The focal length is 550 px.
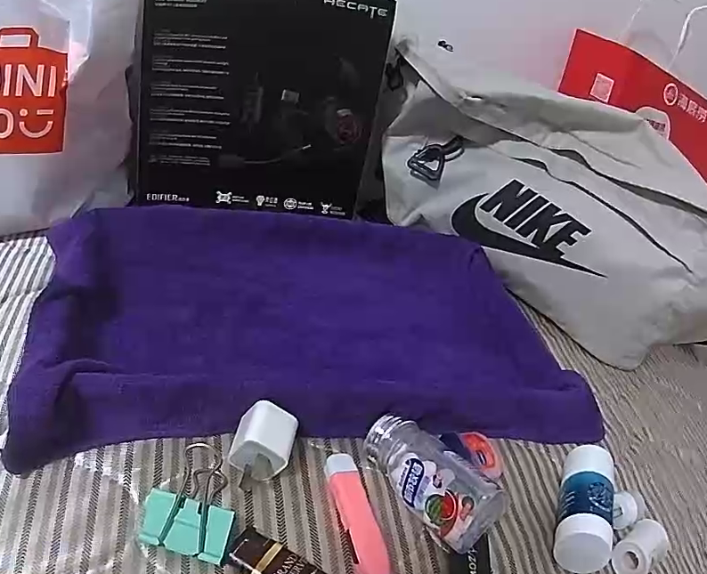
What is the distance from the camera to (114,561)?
20.7cm

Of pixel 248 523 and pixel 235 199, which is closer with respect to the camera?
pixel 248 523

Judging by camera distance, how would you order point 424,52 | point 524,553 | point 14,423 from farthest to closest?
1. point 424,52
2. point 524,553
3. point 14,423

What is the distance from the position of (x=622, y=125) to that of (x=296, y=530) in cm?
46.4

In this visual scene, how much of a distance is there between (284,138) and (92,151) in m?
0.170

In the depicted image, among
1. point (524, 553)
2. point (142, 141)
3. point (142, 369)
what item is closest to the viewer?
point (524, 553)

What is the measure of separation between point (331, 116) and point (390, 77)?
0.080 meters

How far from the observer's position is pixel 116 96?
16.12 inches

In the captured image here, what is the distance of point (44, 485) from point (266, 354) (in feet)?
0.538

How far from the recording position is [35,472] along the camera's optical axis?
9.21 inches

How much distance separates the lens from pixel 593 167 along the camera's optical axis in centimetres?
46.5

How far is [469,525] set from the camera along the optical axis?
24.1cm

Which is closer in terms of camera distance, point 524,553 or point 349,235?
point 524,553

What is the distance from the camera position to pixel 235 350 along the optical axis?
34.6 cm

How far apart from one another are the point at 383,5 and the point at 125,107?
24.1 centimetres

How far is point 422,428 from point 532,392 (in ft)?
0.258

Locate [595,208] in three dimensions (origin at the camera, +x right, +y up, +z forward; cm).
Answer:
(21.6, 7.9, 45.1)

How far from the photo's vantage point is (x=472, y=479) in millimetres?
250

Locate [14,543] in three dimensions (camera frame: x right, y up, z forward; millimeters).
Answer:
(-156, -115, 197)

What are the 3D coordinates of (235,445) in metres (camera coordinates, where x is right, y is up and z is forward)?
(-0.059, -0.080, 0.263)

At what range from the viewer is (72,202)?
0.425 metres

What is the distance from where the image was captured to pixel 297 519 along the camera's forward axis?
255 millimetres

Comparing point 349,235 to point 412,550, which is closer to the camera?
point 412,550
